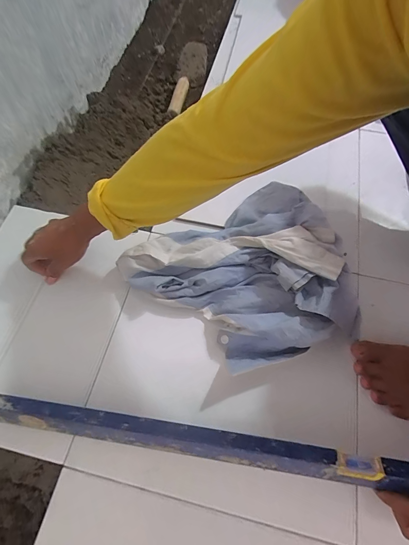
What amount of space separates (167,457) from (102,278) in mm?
308

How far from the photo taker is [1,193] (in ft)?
1.911

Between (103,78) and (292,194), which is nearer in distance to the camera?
(292,194)

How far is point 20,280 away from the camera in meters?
0.523

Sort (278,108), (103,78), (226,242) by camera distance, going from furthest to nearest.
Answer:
(103,78) → (226,242) → (278,108)

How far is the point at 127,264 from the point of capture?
506 mm

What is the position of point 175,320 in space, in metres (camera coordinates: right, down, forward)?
(-0.049, 0.081, 0.508)

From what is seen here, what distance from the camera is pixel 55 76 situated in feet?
2.197

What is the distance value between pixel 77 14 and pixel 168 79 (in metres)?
0.261

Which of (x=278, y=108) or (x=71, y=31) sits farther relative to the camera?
(x=71, y=31)

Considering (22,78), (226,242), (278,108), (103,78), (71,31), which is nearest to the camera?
(278,108)

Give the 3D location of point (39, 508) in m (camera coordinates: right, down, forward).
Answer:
(-0.226, 0.324, 0.407)

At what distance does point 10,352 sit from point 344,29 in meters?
0.576

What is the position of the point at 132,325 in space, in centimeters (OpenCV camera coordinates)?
(-12.1, 9.0, 50.0)

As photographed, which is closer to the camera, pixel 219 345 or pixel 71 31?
pixel 219 345

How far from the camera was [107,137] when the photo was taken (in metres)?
0.734

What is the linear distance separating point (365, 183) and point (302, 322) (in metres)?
0.423

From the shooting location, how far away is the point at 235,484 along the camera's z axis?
1.317 feet

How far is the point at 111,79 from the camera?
2.803 ft

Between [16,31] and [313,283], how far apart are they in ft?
2.286

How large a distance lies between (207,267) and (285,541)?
15.03 inches

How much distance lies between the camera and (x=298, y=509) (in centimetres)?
39.0

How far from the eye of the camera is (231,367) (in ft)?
1.524
